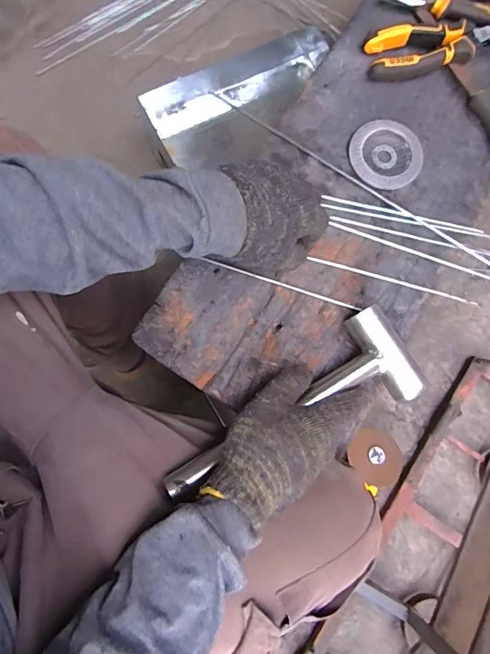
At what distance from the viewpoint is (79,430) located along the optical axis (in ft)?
1.21

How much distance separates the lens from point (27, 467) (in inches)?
16.17

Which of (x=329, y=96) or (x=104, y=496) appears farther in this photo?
(x=329, y=96)

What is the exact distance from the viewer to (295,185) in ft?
1.21

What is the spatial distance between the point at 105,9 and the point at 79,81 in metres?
0.18

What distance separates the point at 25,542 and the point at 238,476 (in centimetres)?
20.4

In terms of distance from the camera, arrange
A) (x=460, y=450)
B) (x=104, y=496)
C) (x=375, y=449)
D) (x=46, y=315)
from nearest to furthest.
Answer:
(x=104, y=496) < (x=46, y=315) < (x=375, y=449) < (x=460, y=450)

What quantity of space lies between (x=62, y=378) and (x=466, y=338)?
30.82 inches

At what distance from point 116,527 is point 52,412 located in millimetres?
111

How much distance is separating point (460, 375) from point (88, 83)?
39.99 inches

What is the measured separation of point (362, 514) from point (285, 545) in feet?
0.24

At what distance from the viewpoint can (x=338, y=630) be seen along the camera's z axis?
2.491ft

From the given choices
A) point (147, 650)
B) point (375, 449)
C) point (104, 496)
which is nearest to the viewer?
point (147, 650)

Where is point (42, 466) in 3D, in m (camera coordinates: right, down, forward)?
(-0.178, 0.122, 0.370)

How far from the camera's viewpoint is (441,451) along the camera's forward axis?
0.82 metres

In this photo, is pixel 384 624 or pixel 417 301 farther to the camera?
pixel 384 624

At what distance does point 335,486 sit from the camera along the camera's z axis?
374 mm

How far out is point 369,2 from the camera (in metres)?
0.52

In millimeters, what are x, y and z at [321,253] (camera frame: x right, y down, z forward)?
(83, -80, 459)

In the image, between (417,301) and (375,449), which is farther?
(375,449)

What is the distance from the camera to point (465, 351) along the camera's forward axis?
0.85 m

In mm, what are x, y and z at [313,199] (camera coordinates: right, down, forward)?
(60, -111, 368)

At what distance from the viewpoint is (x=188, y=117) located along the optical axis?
849 millimetres
